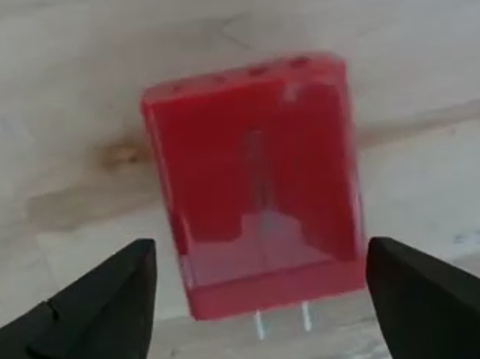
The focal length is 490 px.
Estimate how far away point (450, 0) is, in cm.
13.0
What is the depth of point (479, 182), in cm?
14.8
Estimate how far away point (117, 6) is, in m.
0.126
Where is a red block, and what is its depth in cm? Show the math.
Position in the image: (249, 126)
Endpoints: (166, 205), (355, 167)
Span in the image = sqrt((355 - 166)**2 + (205 - 167)**2) = 193 px
Physical span ~ 4.7 cm
Depth = focal length * physical span / span in the image = 490 * 4.7 / 193 = 11.9 cm
